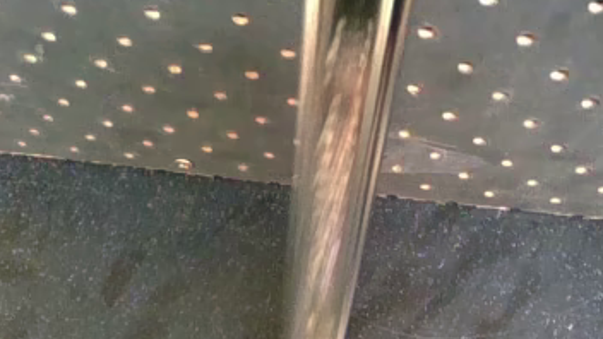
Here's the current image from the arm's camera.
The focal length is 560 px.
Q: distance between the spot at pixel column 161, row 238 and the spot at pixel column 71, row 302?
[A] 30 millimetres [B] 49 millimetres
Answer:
[B] 49 millimetres
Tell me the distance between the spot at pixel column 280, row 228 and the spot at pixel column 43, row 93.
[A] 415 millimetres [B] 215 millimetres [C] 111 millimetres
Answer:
[C] 111 millimetres
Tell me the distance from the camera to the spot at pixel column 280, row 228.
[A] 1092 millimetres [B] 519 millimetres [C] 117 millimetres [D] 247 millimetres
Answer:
[D] 247 millimetres
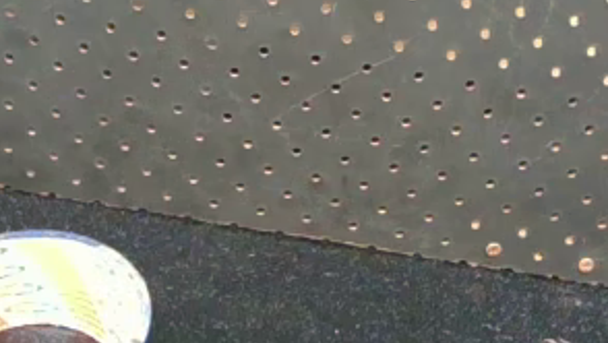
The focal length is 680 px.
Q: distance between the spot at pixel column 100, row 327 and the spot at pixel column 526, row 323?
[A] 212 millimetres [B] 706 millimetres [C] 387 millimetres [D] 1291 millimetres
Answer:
[A] 212 millimetres
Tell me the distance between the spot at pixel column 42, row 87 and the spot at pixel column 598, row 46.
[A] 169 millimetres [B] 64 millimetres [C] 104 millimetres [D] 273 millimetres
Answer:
[D] 273 millimetres
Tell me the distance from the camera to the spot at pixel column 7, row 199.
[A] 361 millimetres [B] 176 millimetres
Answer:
[A] 361 millimetres
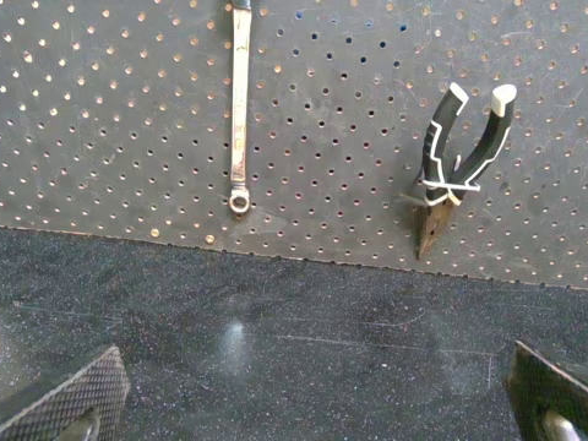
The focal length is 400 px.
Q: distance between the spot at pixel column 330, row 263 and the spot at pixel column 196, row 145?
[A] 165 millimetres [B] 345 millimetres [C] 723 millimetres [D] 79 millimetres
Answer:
[A] 165 millimetres
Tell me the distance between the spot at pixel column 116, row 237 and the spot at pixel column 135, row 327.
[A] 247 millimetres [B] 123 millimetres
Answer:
[B] 123 millimetres
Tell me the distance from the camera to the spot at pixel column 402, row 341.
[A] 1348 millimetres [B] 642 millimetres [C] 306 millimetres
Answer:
[C] 306 millimetres
